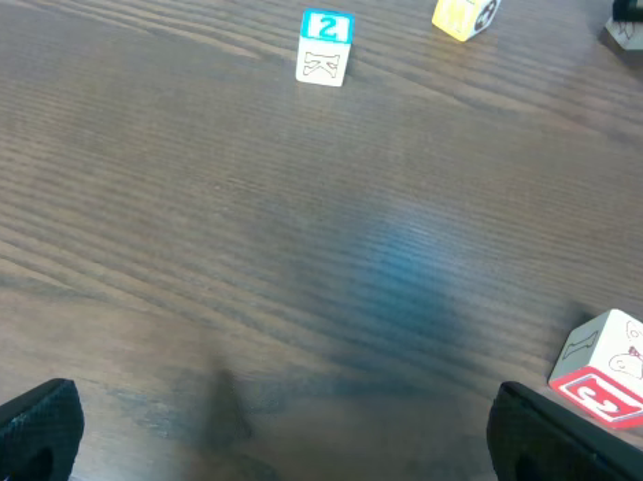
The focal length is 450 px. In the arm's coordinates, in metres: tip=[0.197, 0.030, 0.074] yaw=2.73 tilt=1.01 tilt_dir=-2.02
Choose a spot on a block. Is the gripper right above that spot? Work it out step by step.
Block: at (614, 376)
Spot straight below the gripper: (263, 454)
Gap right in the picture ≈ 0.127 m
Gap up in the picture ≈ 0.024 m
Picture right, in the arm's axes = (cos(yaw), sin(yaw)) = (cos(2.73), sin(2.73)) = (-0.916, 0.400)
Picture up, in the arm's axes = (-sin(yaw), cos(yaw)) = (-0.400, -0.916)
Move = gap right × picture right + gap up × picture up = 0.127 × (-0.916, 0.400) + 0.024 × (-0.400, -0.916) = (-0.126, 0.029) m
New position = tip + move = (0.197, 0.030) + (-0.126, 0.029) = (0.071, 0.059) m
Length of the move = √((-0.126)² + 0.029²) = 0.129 m
Lined up (within 0.02 m)? 0.129 ≥ 0.02, so no
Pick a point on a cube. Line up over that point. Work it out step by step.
Cube: at (636, 34)
Spot straight below the gripper: (263, 454)
Gap right in the picture ≈ 0.253 m
Gap up in the picture ≈ 0.271 m
Picture right, in the arm's axes = (cos(yaw), sin(yaw)) = (cos(2.73), sin(2.73)) = (-0.916, 0.400)
Picture up, in the arm's axes = (-sin(yaw), cos(yaw)) = (-0.400, -0.916)
Move = gap right × picture right + gap up × picture up = 0.253 × (-0.916, 0.400) + 0.271 × (-0.400, -0.916) = (-0.340, -0.147) m
New position = tip + move = (0.197, 0.030) + (-0.340, -0.147) = (-0.143, -0.117) m
Length of the move = √((-0.340)² + (-0.147)²) = 0.370 m
Lined up already (within 0.02 m)? 0.370 ≥ 0.02, so no
